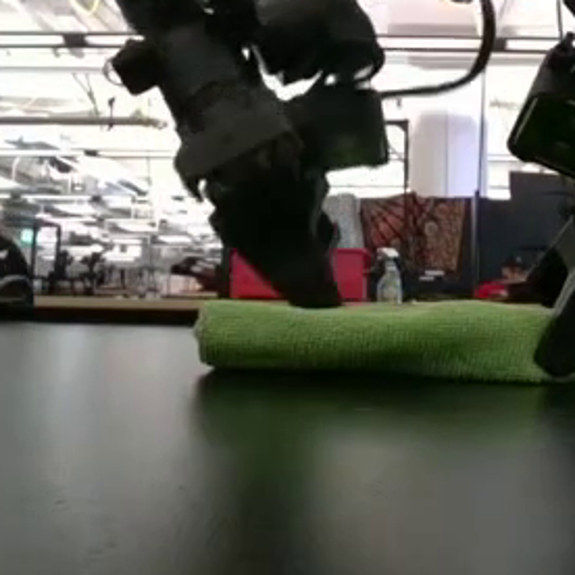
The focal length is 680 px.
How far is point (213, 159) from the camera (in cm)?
29.5
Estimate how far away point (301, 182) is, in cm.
33.1
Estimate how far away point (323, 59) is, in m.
0.42
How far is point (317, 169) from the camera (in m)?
0.33
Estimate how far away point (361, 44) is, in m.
0.43
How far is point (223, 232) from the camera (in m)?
0.33
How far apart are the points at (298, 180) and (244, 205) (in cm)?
2.9
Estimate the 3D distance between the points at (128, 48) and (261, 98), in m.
0.15
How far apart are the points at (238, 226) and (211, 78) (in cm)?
9.9
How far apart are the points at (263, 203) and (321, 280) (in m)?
0.05
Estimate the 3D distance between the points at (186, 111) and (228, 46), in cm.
4.7
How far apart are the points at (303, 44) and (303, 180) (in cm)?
11.4
